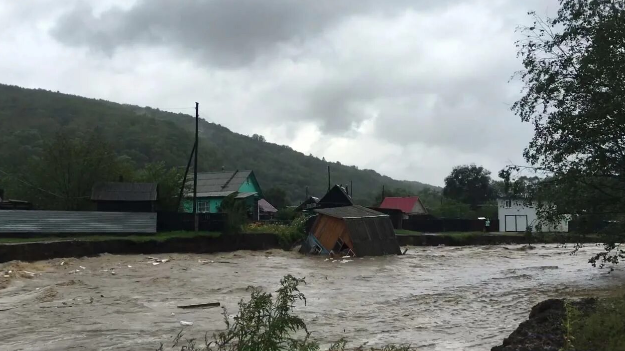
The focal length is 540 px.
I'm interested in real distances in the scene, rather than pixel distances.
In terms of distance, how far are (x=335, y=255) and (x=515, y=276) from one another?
39.0 feet

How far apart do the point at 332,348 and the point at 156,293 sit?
12.5 meters

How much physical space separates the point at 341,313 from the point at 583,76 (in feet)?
37.4

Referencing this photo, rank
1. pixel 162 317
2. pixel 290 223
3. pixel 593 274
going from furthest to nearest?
pixel 290 223, pixel 593 274, pixel 162 317

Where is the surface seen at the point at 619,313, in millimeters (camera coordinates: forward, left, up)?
(6051, -3459, -1562)

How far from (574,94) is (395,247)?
18.5m

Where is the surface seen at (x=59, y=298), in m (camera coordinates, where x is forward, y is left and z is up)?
(16.10, 7.58, -3.69)

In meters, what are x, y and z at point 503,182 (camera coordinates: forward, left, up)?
(19.57, -6.96, -0.24)

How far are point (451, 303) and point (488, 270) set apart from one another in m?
11.8

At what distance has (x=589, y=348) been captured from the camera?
5450 mm

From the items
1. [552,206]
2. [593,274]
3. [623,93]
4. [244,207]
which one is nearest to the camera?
[623,93]

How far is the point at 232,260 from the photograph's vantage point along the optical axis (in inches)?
1197

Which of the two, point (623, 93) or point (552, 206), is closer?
point (623, 93)

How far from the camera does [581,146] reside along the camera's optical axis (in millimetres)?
18130

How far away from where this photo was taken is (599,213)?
62.7 feet

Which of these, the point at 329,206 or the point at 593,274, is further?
the point at 329,206

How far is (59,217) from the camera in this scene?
97.8 feet

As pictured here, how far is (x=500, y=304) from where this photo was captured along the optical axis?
1556 cm

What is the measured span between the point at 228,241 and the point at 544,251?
23369 millimetres

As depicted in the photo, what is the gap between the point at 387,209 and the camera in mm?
50172

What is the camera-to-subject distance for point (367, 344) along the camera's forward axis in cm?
988

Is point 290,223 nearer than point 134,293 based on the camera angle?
No

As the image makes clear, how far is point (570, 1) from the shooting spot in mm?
18702
